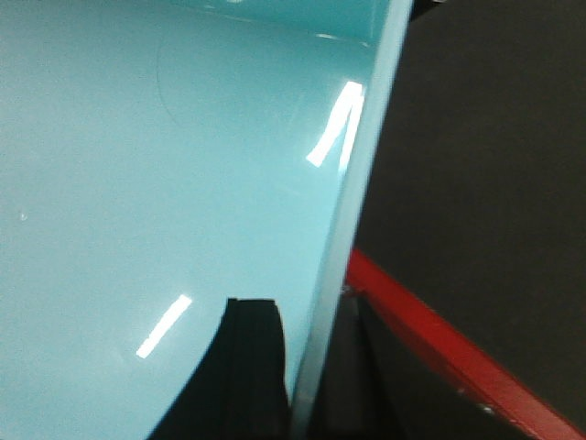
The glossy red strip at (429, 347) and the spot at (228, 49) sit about 0.34 m from each other.
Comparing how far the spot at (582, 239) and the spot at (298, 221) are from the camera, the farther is the spot at (582, 239).
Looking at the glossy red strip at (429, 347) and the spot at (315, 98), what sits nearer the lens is the spot at (315, 98).
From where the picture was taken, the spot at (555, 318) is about 0.41 m away.
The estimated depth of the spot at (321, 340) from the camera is 0.09 m.
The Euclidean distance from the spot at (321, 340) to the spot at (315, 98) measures 0.13 m.
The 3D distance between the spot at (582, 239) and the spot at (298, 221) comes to 0.39 m.
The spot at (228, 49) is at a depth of 0.21 m.
